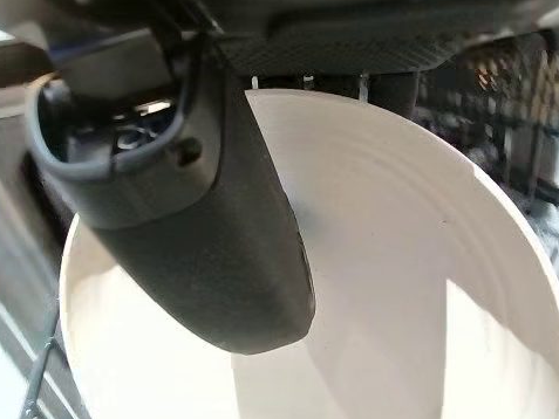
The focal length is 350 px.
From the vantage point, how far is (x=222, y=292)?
7.0 cm

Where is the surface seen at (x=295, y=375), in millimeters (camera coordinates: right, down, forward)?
(8, 76, 162)

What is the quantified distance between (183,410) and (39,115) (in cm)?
14.9

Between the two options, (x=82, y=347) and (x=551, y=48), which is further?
(x=551, y=48)

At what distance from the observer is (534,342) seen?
0.107 m

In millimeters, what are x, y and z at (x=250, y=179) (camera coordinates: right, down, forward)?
(-5, -5, 61)

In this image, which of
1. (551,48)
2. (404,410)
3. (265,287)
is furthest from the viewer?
(551,48)

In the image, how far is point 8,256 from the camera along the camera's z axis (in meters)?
0.213

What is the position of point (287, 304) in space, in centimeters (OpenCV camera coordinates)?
(0.2, 2.1, 8.0)

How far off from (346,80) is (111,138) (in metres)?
0.071

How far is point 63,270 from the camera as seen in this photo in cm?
13.9

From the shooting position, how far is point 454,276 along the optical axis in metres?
0.124

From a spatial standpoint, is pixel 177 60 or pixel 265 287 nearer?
pixel 177 60

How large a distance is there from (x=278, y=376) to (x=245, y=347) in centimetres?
9.0

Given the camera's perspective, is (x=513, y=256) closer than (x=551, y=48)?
Yes

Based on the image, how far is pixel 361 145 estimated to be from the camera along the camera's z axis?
11.3 centimetres

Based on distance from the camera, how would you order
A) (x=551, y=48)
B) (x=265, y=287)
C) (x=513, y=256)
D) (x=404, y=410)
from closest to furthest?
(x=265, y=287) → (x=513, y=256) → (x=404, y=410) → (x=551, y=48)

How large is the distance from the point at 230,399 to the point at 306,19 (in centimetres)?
16.3

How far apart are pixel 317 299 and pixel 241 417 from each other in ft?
0.212

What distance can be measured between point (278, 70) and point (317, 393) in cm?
14.0

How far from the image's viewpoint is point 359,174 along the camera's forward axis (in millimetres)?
123

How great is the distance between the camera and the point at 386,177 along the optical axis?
0.118 metres

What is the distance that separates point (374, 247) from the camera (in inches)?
5.43
